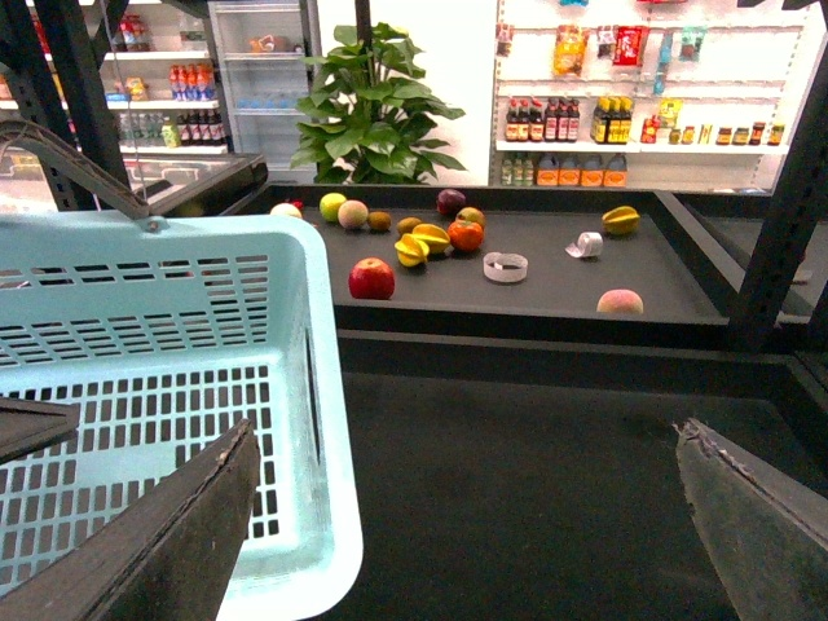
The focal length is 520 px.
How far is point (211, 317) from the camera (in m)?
0.477
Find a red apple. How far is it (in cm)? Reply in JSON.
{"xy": [370, 277], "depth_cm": 103.4}
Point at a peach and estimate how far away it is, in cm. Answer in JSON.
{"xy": [620, 302], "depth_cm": 95.1}
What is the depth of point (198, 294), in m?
0.448
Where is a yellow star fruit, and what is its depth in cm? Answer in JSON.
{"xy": [414, 250], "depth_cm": 120.3}
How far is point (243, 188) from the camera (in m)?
1.491
